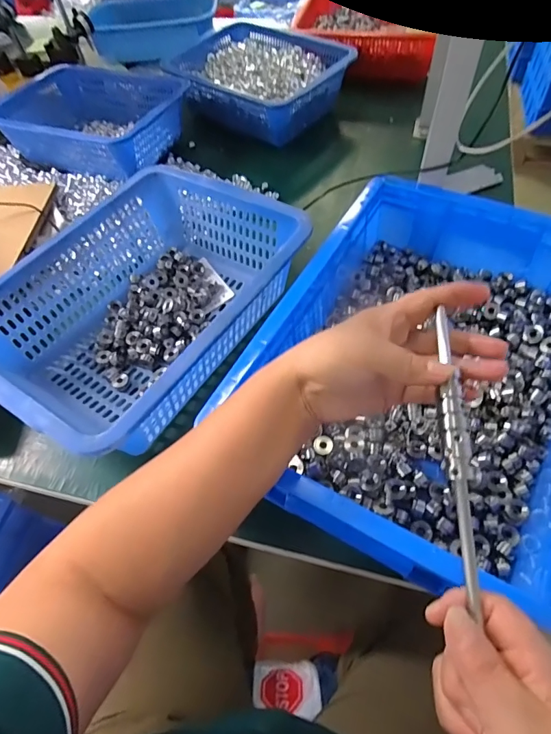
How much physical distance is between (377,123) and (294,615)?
3.503 feet

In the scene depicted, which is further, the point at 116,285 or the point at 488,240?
the point at 116,285

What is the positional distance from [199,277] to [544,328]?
43.7cm

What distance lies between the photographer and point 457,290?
31.9cm

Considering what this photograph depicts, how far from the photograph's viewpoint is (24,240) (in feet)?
2.057

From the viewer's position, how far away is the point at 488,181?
68.9cm

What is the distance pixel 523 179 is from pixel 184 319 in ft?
6.954

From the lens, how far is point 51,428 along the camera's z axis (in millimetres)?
377

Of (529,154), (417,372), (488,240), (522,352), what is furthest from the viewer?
(529,154)

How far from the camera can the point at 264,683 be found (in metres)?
0.570

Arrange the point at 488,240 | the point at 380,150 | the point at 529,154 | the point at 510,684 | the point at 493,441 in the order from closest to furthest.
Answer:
the point at 510,684, the point at 493,441, the point at 488,240, the point at 380,150, the point at 529,154

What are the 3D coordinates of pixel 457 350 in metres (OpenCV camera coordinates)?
(0.137, -0.013, 0.324)

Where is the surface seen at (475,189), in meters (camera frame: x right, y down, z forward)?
(0.320, -0.284, 0.691)

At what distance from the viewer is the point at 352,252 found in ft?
1.806

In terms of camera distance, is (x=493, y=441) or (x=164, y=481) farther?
(x=493, y=441)

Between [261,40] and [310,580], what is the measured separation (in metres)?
1.162

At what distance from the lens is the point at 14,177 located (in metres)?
0.759

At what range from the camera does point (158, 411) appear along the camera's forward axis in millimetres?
436

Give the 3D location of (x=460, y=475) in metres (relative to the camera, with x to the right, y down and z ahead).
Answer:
(0.120, 0.070, 0.280)

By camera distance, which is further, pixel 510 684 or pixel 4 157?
pixel 4 157

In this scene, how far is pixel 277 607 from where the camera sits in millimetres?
1013

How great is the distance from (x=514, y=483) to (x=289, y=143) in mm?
696

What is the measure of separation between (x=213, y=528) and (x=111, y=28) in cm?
102.9
